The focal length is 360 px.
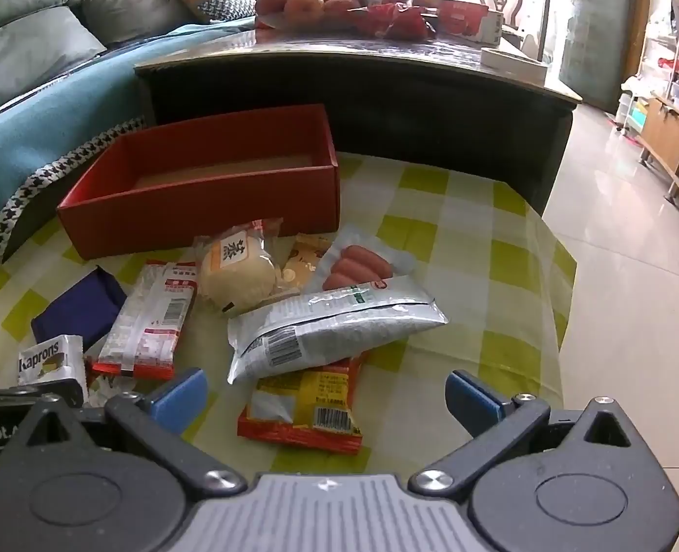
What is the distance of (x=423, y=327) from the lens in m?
0.213

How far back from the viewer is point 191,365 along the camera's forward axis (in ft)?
0.813

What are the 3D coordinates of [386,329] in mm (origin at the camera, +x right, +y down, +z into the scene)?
(28, 31, 212)

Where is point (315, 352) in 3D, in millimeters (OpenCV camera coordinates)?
(-14, 46, 213)

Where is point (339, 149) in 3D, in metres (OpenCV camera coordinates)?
(0.000, -0.173, 0.478)

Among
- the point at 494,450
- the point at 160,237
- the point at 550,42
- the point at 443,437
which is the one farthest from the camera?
the point at 550,42

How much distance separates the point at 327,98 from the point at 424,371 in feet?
1.168

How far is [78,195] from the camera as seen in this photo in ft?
1.027

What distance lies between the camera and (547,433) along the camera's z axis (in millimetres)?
75

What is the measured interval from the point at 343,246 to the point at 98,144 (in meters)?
0.407

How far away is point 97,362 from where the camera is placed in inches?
8.21

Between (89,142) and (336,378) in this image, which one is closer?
(336,378)

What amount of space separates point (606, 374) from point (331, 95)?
711 millimetres

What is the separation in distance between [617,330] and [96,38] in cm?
172.6

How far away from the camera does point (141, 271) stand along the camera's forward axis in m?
0.290

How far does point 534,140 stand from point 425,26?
12.56 inches

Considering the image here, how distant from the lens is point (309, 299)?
0.828 feet

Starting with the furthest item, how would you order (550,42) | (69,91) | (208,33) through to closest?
1. (550,42)
2. (208,33)
3. (69,91)

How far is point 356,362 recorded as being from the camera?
0.749 feet

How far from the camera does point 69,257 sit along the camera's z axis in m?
0.330

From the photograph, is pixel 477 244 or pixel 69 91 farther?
pixel 69 91

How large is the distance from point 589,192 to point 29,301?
5.060 ft

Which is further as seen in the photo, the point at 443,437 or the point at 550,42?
the point at 550,42
